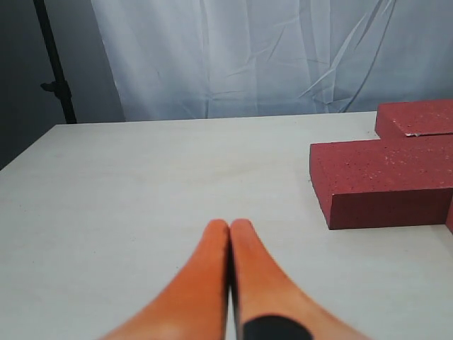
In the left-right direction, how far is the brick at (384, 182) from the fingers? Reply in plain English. Just about 17.1 cm right.
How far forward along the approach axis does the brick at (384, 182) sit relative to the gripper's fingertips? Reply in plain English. Roughly 24.4 cm.
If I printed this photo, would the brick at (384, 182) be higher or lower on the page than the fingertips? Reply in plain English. The brick at (384, 182) is higher in the photo.
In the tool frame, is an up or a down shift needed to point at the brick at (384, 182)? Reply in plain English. It's down in the gripper's frame.
